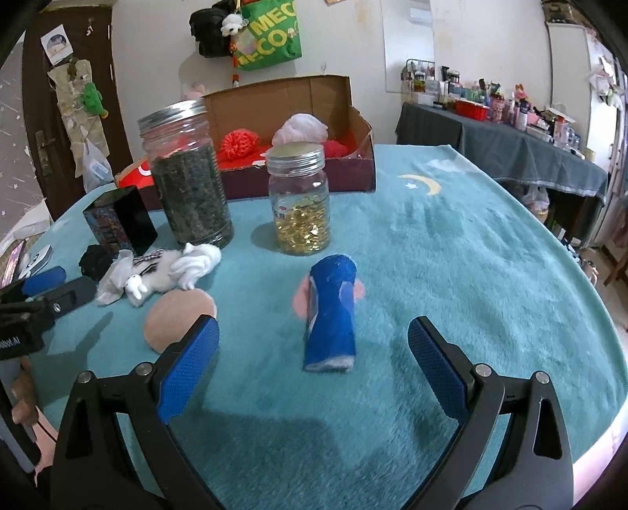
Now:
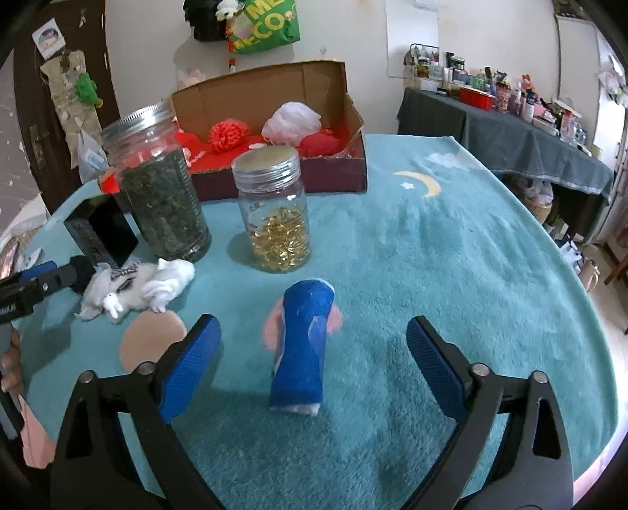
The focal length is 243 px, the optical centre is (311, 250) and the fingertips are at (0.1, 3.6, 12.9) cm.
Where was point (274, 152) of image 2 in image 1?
[302, 145]
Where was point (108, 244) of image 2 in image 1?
[129, 234]
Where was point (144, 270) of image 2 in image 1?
[169, 255]
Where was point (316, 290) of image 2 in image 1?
[342, 261]
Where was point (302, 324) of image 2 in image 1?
[332, 288]
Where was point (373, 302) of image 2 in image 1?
[390, 275]
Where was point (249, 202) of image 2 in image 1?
[280, 186]
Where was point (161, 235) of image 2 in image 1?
[190, 220]
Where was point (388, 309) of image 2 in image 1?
[405, 280]
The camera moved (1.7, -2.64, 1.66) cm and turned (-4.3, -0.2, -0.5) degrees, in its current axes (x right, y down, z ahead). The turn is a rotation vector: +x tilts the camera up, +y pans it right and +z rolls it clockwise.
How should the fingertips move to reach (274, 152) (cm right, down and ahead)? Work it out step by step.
Same point in image 1: (302, 145)
Lens distortion: small
With the camera's turn undone = (302, 145) rotated by (4.3, 0.2, 0.5) degrees = (304, 123)
Shift in x = 304 - 274 = 30 px
Pixels from centre = 304 - 311 = -7 px
Depth = (focal length * move right - pixels from centre * move ahead) / shift = (243 * 1.7 - (-7) * 1.66) / 30 = (413.1 - (-11.62)) / 30 = 424.72 / 30 = 14.2 cm
Right of the camera: about -2.3 cm
Down from the camera: about -6.1 cm
Offset = (right, down, depth) - fingertips = (-2.3, -6.1, 14.2) - (0.1, 3.6, 12.9) = (-2.4, -9.7, 1.3) cm
Would closing now pinch that exact spot? no
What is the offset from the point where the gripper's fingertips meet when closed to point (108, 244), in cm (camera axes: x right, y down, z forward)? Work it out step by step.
Same point in image 1: (129, 234)
Lens distortion: too large to triangulate
Depth: about 17.1 cm
Right of the camera: about -19.4 cm
Down from the camera: about -0.6 cm
Offset = (right, down, depth) - fingertips = (-19.4, -0.6, 17.1) - (0.1, 3.6, 12.9) = (-19.5, -4.2, 4.2) cm
Would closing now pinch that exact spot? no
